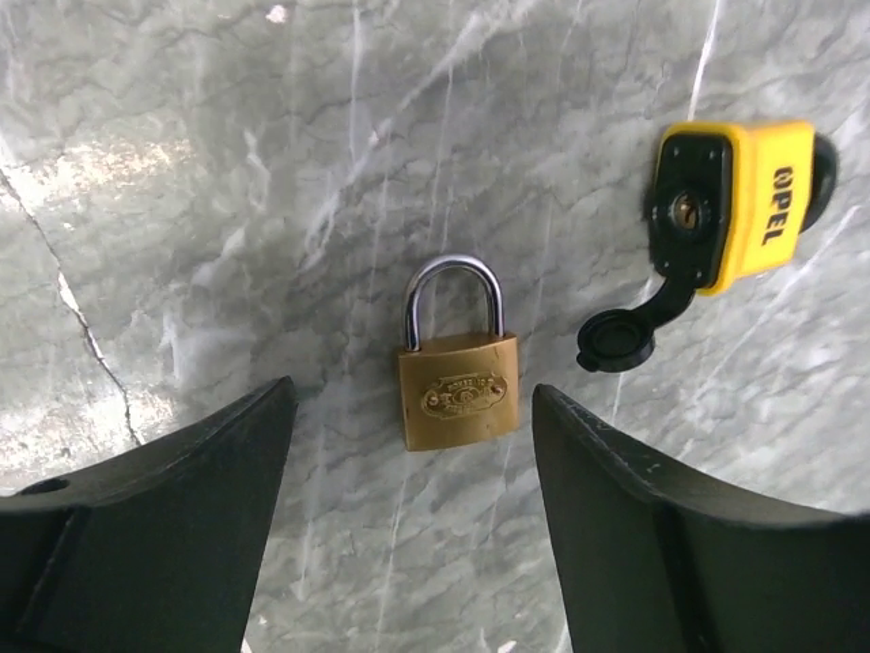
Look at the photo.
Please say whether the small brass padlock is too wide for gripper fingers that open to 2cm. Write 1 for yes and 0 for no. -> 1
The location of the small brass padlock located at [457, 380]: how do I move the steel shackle located at [464, 261] there, using the camera's left/right, up/down and forward/back? Roughly is fine. -> left 0cm, down 3cm, forward 0cm
